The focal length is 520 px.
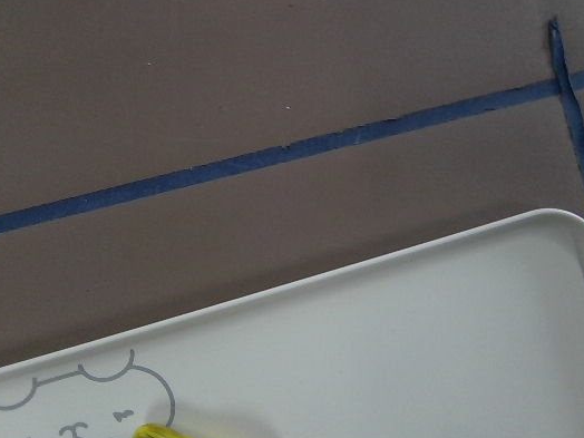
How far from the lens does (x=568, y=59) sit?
307 mm

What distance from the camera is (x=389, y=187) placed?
298 millimetres

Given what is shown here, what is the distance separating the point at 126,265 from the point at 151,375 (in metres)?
0.062

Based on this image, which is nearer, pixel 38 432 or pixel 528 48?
pixel 38 432

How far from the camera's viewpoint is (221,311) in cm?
28.5

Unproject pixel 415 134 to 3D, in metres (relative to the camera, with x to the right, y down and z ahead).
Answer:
(0.070, -0.049, 0.300)

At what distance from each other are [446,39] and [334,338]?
0.600 feet

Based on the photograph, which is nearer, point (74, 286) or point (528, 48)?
point (74, 286)

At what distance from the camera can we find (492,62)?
30.4 cm

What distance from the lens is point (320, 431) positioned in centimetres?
28.8

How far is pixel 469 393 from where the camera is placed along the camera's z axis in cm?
29.4

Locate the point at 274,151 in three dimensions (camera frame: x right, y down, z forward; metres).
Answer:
(-0.010, -0.039, 0.295)

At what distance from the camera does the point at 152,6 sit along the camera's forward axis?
0.294 m

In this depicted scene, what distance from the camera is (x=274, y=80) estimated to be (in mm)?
296

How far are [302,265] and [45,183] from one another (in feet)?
0.498

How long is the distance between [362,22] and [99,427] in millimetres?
271

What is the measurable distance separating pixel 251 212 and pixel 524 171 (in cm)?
15.8

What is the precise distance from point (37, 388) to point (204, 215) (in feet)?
0.431

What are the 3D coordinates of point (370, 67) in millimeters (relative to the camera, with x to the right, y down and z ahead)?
(45, -87, 300)

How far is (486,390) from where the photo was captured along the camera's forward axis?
0.965 feet
